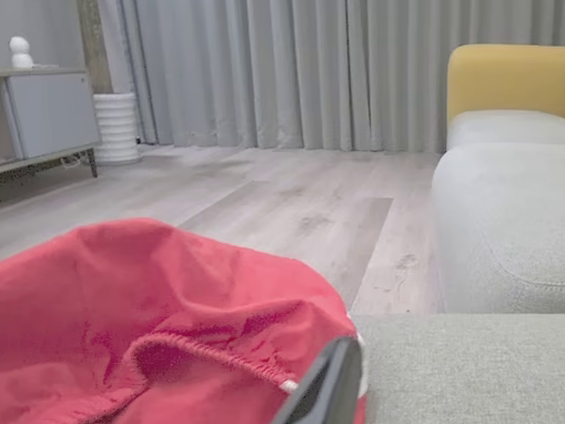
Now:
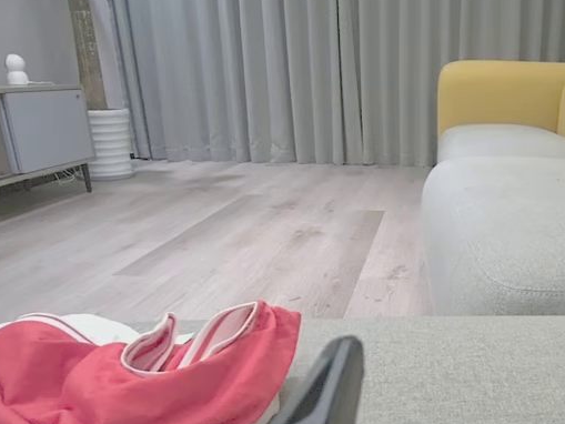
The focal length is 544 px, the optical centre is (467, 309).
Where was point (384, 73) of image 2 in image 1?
[393, 58]
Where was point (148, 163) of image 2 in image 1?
[154, 148]
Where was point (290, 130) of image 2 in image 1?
[297, 115]
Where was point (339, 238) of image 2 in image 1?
[347, 225]
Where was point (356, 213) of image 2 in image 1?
[365, 200]
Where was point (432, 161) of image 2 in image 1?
[441, 147]
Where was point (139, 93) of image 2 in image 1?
[145, 77]
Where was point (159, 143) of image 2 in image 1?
[165, 128]
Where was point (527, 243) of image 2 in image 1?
[545, 234]
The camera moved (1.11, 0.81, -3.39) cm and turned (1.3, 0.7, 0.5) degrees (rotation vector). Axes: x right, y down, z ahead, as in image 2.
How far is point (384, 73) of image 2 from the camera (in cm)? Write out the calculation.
Match in image 1: (393, 58)
Lens distortion: small
Corrected for the turn = (393, 58) rotated by (-1.3, -0.7, -0.5) degrees = (385, 73)
Shift in x = 385 - 384 = 1 px, too small to triangulate
Estimated depth ~ 352.2 cm
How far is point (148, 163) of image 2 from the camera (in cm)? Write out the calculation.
Match in image 1: (154, 148)
Lens distortion: small
Corrected for the turn = (154, 148) rotated by (-1.3, -0.7, -0.5) degrees = (146, 163)
Shift in x = 146 - 148 = -2 px, too small to triangulate
Estimated depth ~ 344.3 cm
